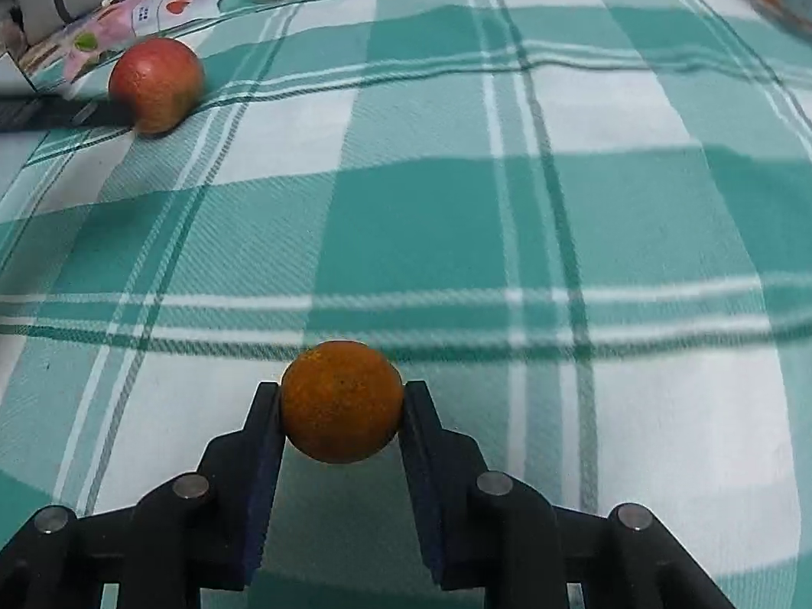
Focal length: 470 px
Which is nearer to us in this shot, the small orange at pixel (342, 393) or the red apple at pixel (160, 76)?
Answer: the small orange
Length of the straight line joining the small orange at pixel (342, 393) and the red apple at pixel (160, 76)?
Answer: about 0.250 m
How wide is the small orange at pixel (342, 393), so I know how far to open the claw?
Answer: about 0.029 m
